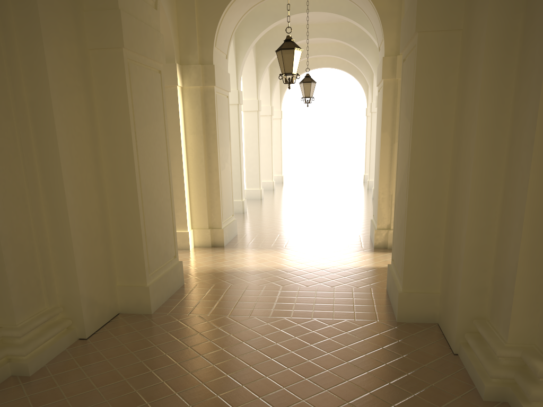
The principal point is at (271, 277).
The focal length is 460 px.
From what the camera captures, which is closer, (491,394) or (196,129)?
(491,394)

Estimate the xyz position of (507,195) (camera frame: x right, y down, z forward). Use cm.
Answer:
(230, -80, 453)

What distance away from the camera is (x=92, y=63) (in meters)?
5.97

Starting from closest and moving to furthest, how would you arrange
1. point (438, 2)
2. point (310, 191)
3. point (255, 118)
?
1. point (438, 2)
2. point (255, 118)
3. point (310, 191)

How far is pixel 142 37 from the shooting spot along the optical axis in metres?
6.36

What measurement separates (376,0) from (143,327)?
25.7ft

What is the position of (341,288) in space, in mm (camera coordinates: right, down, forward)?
(1174, 177, 7820)

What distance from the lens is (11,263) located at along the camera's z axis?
508 centimetres

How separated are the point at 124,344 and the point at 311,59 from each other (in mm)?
23294

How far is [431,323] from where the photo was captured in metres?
6.25

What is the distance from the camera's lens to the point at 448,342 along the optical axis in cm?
561

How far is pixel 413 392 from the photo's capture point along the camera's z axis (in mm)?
4576

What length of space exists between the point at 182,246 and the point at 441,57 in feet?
23.0

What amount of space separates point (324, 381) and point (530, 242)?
235 cm

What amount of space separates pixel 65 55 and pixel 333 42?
18.3m

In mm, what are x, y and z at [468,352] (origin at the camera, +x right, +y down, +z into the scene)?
(2143, 812, 5051)

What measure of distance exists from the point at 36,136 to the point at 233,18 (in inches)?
268

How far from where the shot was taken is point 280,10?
46.7 feet

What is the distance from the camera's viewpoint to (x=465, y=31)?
5118 mm

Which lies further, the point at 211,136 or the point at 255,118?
the point at 255,118

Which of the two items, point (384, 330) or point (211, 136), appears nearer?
point (384, 330)

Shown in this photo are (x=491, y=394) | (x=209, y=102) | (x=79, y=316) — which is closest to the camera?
(x=491, y=394)

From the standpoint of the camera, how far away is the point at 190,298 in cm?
746
